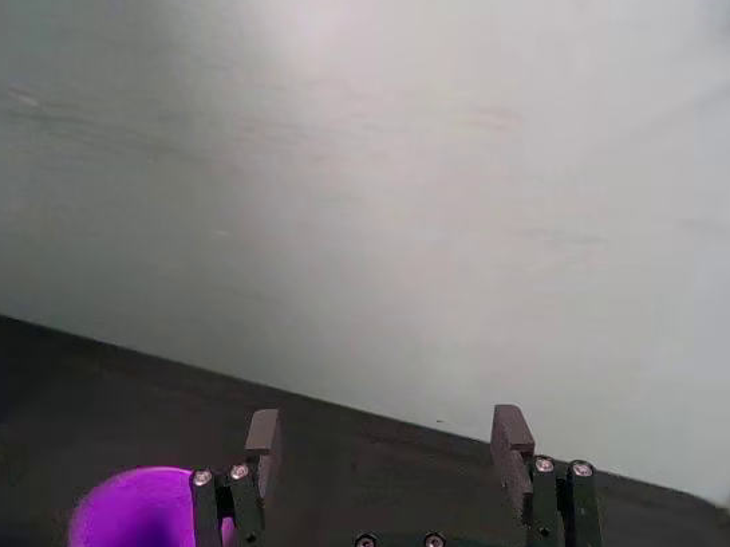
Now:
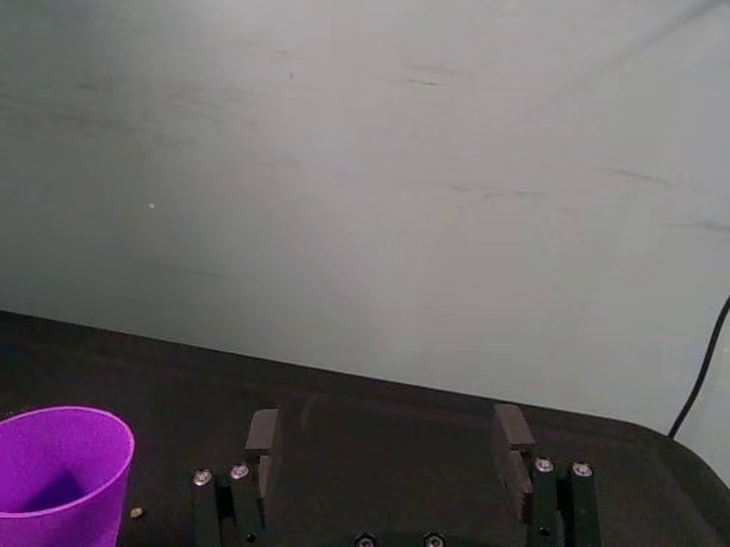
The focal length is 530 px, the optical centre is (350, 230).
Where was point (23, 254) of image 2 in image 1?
[99, 269]
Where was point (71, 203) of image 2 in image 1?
[145, 225]
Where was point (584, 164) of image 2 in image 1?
[649, 215]
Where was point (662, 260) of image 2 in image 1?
[728, 317]
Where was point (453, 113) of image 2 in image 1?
[516, 158]
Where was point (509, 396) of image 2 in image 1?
[558, 442]
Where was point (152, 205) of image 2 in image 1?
[219, 232]
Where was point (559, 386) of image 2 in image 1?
[611, 437]
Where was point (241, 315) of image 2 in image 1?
[297, 341]
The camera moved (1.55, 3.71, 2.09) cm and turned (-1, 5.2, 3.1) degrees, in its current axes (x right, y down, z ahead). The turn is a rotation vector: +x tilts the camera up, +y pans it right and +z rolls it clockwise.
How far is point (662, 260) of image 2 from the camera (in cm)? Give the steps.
Same point in image 1: (728, 317)
Lens distortion: small
Without the rotation = (728, 317) rotated by (1, -5.2, -3.1) degrees = (662, 285)
Parallax in y = 285 - 260 = 25 px
Pixels from centre = 285 - 230 = 55 px
Depth = (focal length × move down - pixels from centre × move ahead) / parallax = (530 × 3.71 - 55 × 2.09) / 25 = (1966.3 - 114.95) / 25 = 1851.35 / 25 = 74.1 cm
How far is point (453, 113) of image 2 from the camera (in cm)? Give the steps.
Same point in image 1: (516, 158)
Lens distortion: small
Without the rotation = (516, 158) rotated by (1, -5.2, -3.1) degrees = (461, 143)
Parallax in y = 143 - 113 = 30 px
Pixels from centre = 143 - 230 = -87 px
Depth = (focal length × move down - pixels from centre × move ahead) / parallax = (530 × 3.71 - (-87) × 2.09) / 30 = (1966.3 - (-181.83)) / 30 = 2148.13 / 30 = 71.6 cm
